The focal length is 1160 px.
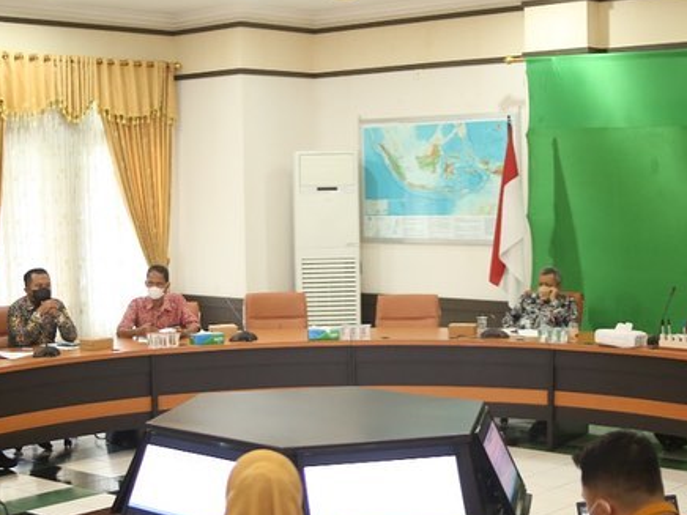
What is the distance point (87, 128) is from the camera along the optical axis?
9618 mm

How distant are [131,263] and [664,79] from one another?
180 inches

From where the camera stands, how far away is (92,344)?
714 cm

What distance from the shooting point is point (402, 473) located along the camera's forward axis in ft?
12.2

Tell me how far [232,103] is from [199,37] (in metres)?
0.69

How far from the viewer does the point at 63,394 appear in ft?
22.4

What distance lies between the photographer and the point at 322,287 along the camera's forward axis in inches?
386

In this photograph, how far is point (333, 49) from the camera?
1011 cm

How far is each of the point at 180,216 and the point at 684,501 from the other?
5.44 m

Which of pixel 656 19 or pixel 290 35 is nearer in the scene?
pixel 656 19

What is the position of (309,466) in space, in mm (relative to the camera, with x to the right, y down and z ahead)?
(-107, 662, 3651)

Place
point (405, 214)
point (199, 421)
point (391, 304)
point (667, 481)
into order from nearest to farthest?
point (199, 421) → point (667, 481) → point (391, 304) → point (405, 214)

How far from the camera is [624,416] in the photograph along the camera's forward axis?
6952 millimetres

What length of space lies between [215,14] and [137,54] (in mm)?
751

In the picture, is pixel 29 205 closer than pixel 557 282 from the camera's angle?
No

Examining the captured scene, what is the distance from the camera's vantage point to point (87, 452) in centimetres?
739

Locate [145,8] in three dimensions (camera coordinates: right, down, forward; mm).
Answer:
(-1635, -2054, 9650)

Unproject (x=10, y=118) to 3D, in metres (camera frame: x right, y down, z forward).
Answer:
(-2.61, -1.09, 9.08)

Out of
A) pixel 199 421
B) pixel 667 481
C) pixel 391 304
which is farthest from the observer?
pixel 391 304

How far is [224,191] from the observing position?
9850 millimetres

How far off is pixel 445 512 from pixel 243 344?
3.73 meters

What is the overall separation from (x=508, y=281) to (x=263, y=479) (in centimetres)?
707

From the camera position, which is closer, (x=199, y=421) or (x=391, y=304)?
(x=199, y=421)
